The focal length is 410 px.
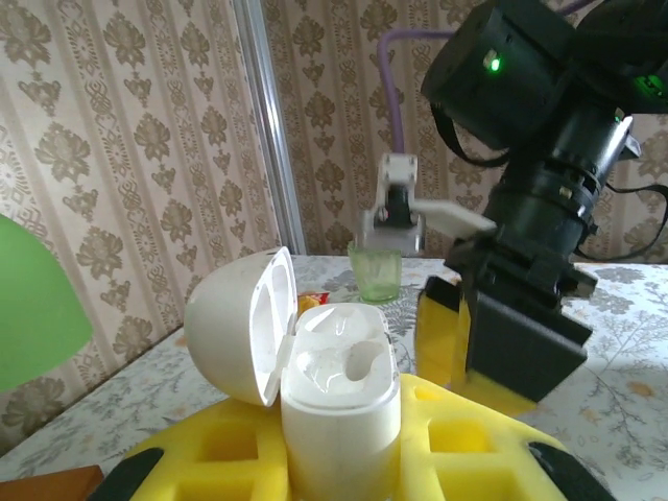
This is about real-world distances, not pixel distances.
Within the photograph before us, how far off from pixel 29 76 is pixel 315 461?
1.941ft

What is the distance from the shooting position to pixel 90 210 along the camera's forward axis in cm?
53.8

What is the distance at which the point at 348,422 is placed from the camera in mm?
59

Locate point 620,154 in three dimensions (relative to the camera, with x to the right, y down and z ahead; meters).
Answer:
(0.179, -0.061, 0.254)

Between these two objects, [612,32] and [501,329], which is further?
[612,32]

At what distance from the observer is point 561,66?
0.717ft

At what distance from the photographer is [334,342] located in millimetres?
77

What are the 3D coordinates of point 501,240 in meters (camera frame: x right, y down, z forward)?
(0.082, -0.005, 0.202)

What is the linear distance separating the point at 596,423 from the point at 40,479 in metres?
0.510

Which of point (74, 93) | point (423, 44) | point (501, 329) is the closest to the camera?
point (501, 329)

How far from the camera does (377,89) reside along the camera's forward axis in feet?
2.468

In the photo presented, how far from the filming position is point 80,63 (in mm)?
522

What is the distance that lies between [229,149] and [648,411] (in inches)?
28.54

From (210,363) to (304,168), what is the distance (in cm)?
84.0

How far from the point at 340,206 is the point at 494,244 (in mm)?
680

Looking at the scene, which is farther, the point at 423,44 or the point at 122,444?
the point at 423,44

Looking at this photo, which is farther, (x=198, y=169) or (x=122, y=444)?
(x=198, y=169)

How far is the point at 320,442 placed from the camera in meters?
0.060

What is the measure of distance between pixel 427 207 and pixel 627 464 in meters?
0.281

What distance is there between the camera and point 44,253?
0.257 meters

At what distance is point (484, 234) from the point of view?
0.725 feet

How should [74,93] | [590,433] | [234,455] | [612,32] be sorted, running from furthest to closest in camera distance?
[74,93] > [590,433] > [612,32] > [234,455]

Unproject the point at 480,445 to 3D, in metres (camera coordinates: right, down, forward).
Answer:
(0.024, 0.032, 0.067)
